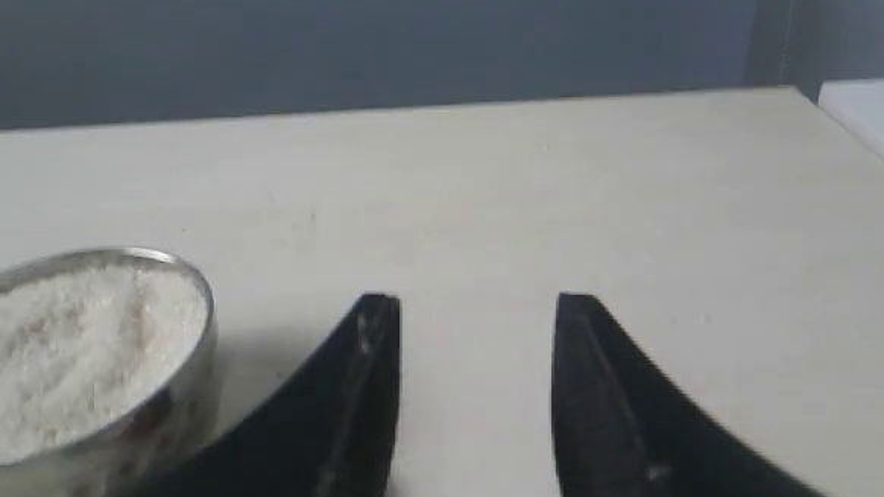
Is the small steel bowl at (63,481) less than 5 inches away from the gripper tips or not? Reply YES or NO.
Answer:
NO
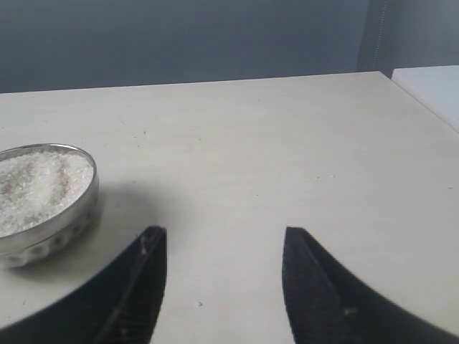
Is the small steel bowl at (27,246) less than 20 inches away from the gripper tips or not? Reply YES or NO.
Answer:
YES
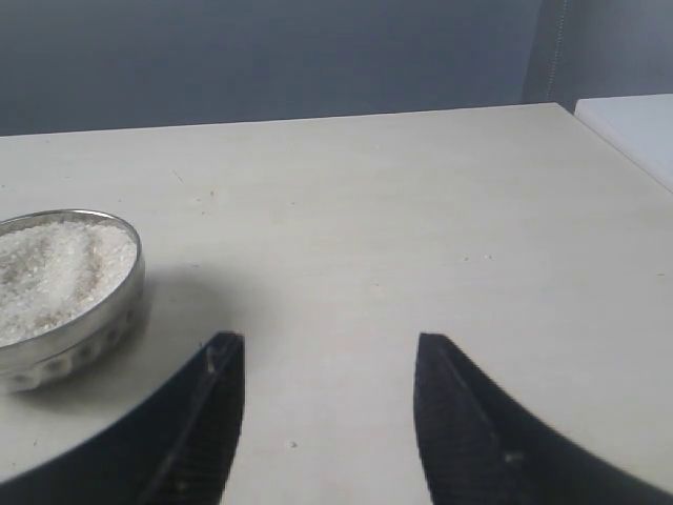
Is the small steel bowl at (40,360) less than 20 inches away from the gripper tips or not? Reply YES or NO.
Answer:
YES
